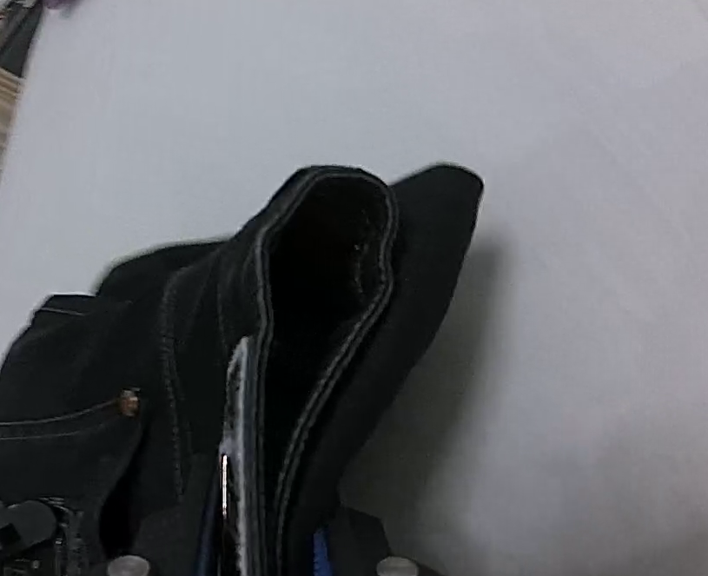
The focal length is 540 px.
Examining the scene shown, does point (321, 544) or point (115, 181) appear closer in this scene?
point (321, 544)

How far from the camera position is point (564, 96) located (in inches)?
7.22

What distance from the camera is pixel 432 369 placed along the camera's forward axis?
179 mm

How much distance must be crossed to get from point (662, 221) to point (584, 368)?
5.4cm

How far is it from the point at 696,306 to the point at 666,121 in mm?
65

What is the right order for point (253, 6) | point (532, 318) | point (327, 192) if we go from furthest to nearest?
point (253, 6) > point (532, 318) > point (327, 192)

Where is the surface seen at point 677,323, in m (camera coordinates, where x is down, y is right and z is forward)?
(0.008, 0.098, 0.140)

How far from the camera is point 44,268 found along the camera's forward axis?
382 millimetres

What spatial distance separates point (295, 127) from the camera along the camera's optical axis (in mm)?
259

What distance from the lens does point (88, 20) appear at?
580 mm

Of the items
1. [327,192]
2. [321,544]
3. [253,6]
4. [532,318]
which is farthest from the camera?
[253,6]

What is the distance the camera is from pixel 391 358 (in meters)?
0.12

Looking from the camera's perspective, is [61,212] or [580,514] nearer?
[580,514]

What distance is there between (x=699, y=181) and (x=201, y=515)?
17.2 cm

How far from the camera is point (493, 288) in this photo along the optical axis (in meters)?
0.18

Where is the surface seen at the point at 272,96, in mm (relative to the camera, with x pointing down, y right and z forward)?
(-105, -41, 278)

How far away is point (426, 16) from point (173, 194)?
17.4 centimetres

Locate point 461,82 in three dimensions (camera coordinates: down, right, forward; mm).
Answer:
(-86, 47, 211)

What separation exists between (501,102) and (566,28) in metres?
0.05

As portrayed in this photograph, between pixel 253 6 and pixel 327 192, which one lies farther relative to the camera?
pixel 253 6

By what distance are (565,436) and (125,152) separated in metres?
0.34

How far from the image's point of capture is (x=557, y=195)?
0.572 feet

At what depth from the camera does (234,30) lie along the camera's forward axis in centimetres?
33.1
